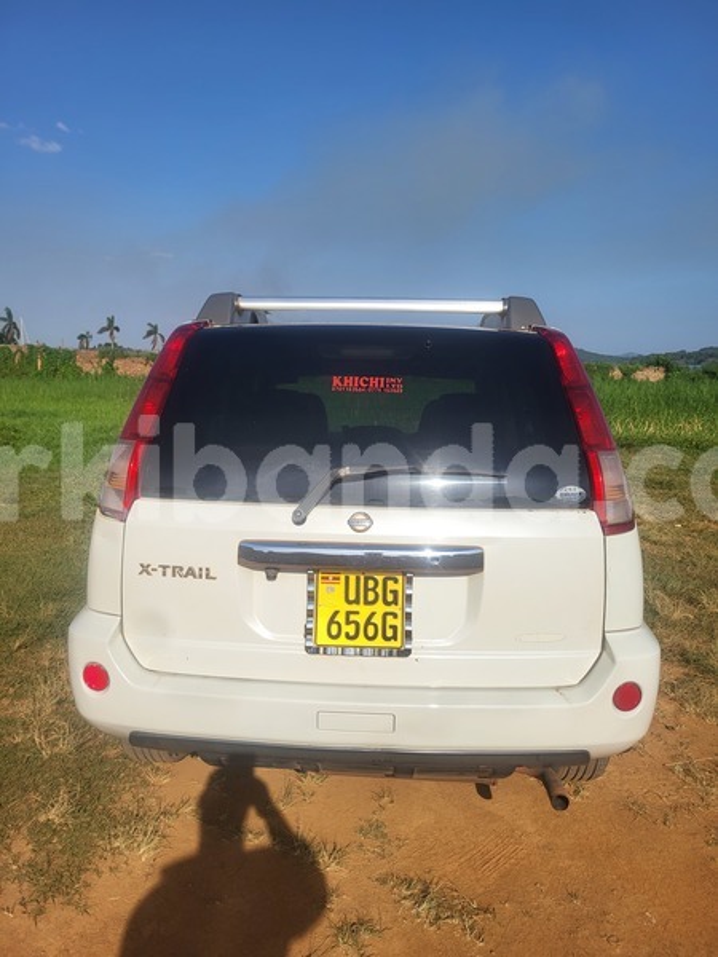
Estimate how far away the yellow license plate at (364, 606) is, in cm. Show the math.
Endpoints: (312, 612), (405, 612)
Real size ≈ 24.8 cm
Size in the image = 405 − 312 = 93 px
Focal length ≈ 720 px
Distance from the camera = focal length × real size / size in the image = 720 × 24.8 / 93 = 192.0 cm
